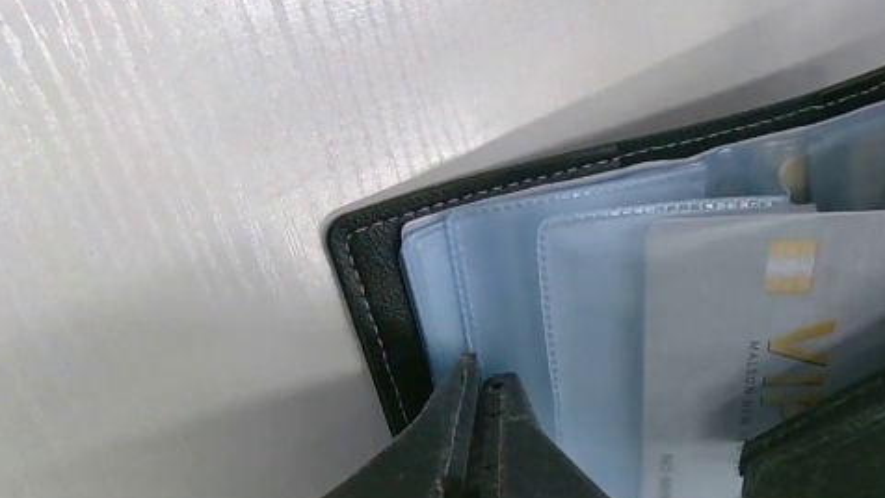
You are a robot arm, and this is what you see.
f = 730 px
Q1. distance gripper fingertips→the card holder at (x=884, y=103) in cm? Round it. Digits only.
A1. 10

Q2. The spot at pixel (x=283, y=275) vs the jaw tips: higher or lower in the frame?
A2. higher

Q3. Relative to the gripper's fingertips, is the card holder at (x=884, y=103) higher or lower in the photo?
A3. higher

